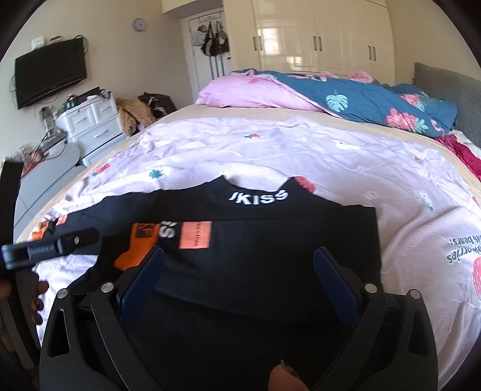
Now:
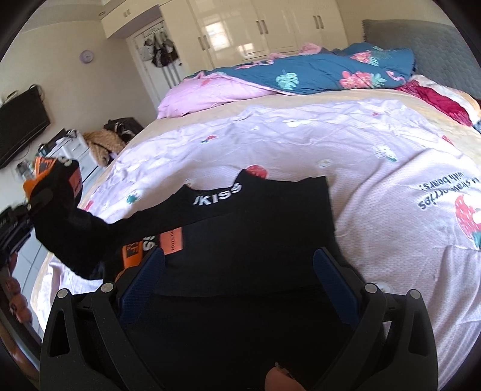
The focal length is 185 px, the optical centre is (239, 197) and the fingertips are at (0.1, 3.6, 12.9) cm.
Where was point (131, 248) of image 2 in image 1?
[143, 229]
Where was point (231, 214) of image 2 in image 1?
[270, 222]
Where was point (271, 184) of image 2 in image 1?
[318, 201]
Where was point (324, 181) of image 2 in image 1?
[374, 213]
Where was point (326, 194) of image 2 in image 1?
[374, 227]
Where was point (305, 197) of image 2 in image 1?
[353, 224]
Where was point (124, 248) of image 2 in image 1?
[134, 226]
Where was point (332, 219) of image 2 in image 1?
[379, 254]
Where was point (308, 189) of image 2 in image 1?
[357, 217]
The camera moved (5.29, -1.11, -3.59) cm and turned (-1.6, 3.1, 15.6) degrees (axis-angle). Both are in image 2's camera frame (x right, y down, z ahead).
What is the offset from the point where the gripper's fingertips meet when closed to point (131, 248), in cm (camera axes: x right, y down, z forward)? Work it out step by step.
Match in image 1: (143, 229)
Lens distortion: too large to triangulate
Depth by eye ≈ 28.0 cm
Right of the camera ≈ -19.4 cm
Down from the camera ≈ 9.2 cm
Offset = (right, down, depth) − fingertips = (-19.4, 9.2, 28.0) − (0.1, 3.6, 12.9) = (-19.5, 5.6, 15.1) cm
Would the fingertips close on that exact spot? no
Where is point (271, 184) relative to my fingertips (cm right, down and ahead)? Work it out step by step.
Match in image 1: (318, 201)
Lens distortion: too large to triangulate
Depth by eye ≈ 31.2 cm
Right of the camera = (x − centre x) × depth ÷ focal length = (271 − 239) × 31.2 ÷ 185 = 5.4 cm
Down from the camera = (y − centre y) × depth ÷ focal length = (184 − 197) × 31.2 ÷ 185 = -2.2 cm
Offset = (right, down, depth) − fingertips = (5.4, -2.2, 31.2) − (0.1, 3.6, 12.9) = (5.3, -5.8, 18.3) cm
Would the fingertips close on that exact spot? no
